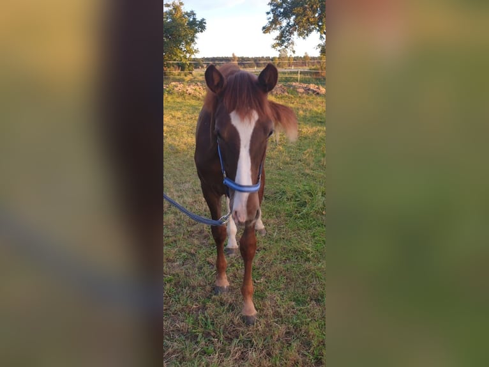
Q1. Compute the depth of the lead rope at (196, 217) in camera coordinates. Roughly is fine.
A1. 5 ft

